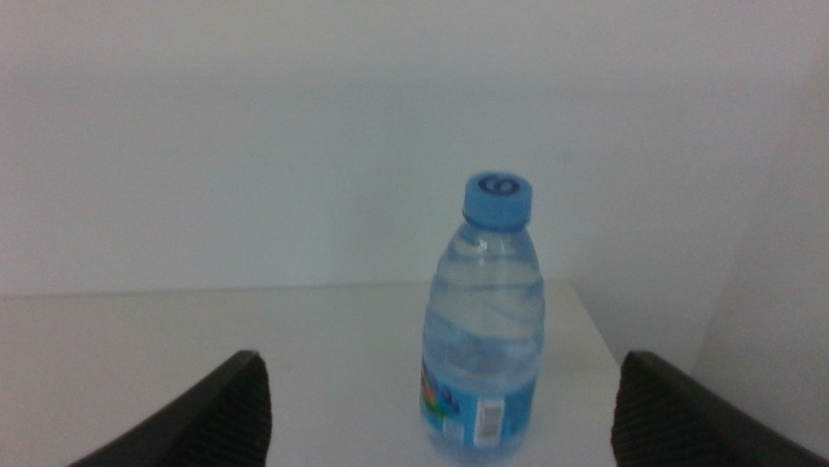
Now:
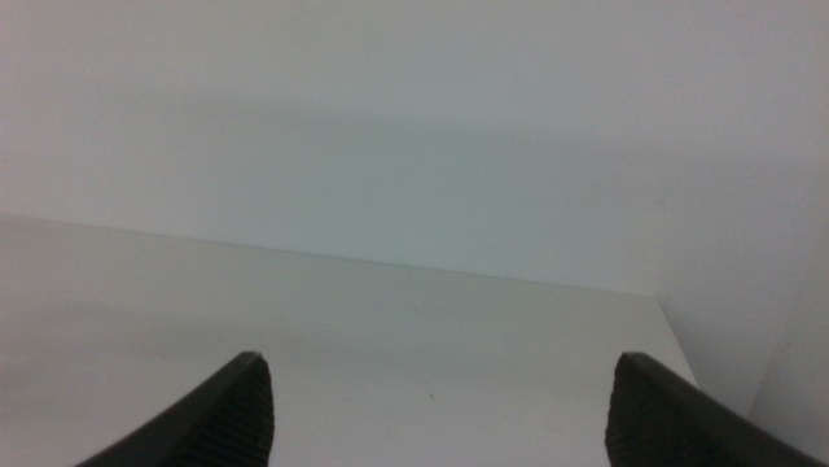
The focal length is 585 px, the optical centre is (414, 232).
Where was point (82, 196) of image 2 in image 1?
out of view
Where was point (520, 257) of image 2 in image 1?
[381, 261]
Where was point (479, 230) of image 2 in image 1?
[318, 233]
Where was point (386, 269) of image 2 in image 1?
[186, 311]
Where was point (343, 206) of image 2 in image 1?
[97, 228]
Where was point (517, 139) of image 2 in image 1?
[350, 97]
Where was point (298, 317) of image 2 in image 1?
[25, 442]
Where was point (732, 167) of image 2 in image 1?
[648, 106]
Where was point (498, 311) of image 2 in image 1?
[358, 356]
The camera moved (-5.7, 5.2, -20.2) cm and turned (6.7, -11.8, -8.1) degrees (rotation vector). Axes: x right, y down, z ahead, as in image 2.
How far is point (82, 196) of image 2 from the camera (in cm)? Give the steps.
Same point in image 1: out of view, so can't triangulate
Estimated depth ~ 69.4 cm
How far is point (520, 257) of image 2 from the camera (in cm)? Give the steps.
Same point in image 1: (381, 261)
Lens distortion: small
Without the rotation = (381, 261) rotated by (-6.7, 11.8, 8.1) degrees = (493, 334)
Disparity in y = 334 - 257 = 77 px
Pixels from centre = 334 - 232 = 102 px
Depth = (focal length * move down - pixels from centre * move ahead) / disparity = (585 * 5.2 - 102 * (-20.2)) / 77 = (3042 - (-2060.4)) / 77 = 5102.4 / 77 = 66.3 cm
